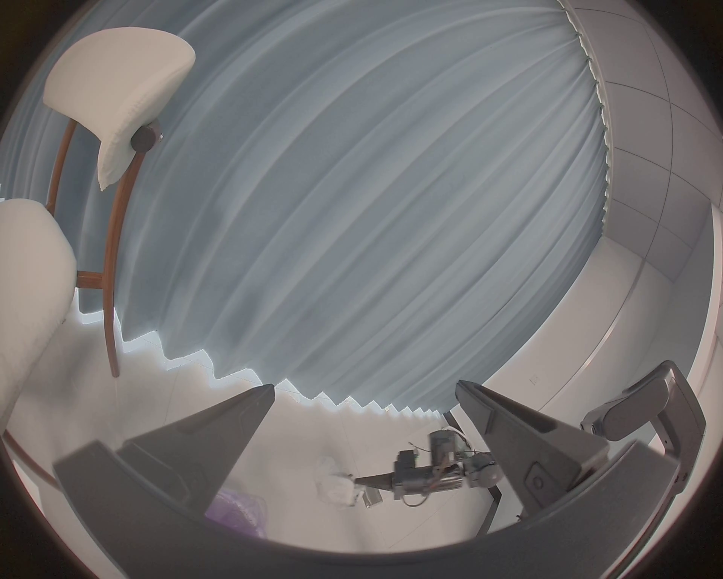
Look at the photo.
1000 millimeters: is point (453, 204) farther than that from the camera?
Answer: No
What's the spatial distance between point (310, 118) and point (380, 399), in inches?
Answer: Around 49.6 inches.
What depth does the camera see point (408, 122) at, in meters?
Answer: 0.381 meters.
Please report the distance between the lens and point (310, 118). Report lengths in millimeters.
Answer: Somewhere near 292 millimeters.
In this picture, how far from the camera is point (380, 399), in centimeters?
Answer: Estimated at 106.2 centimeters.
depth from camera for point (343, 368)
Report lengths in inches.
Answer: Somewhere near 30.5 inches.
